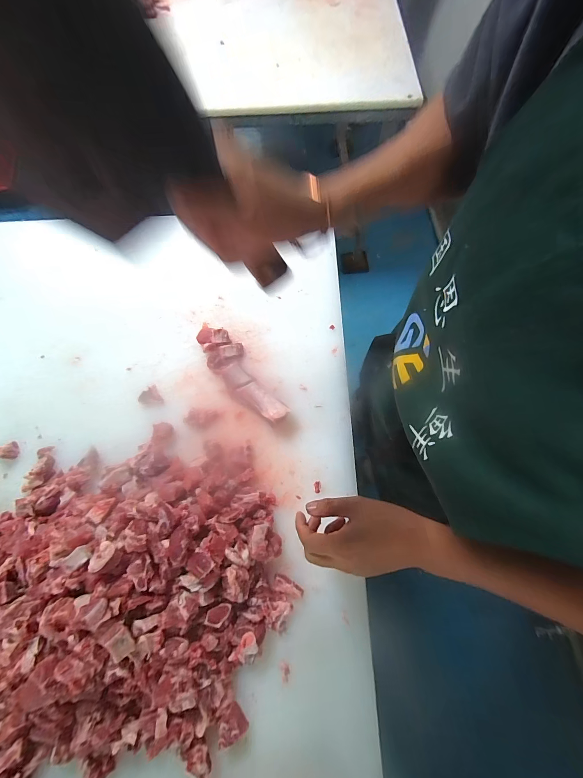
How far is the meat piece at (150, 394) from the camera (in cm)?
53.4
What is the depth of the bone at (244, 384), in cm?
54.4
